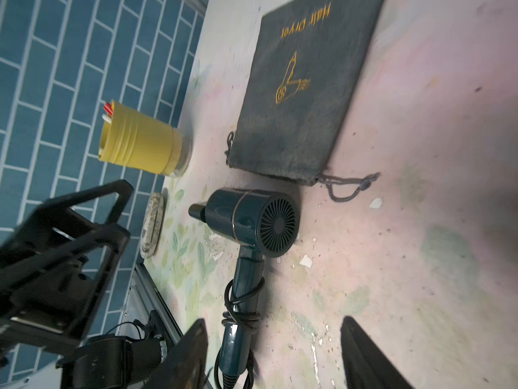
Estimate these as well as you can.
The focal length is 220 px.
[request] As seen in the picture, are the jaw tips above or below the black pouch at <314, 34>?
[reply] Below
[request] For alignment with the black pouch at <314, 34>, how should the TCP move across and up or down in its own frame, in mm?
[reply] Right 58 millimeters / up 143 millimeters
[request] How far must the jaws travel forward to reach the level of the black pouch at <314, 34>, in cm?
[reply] About 28.8 centimeters
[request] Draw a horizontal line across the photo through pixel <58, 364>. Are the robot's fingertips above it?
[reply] Yes
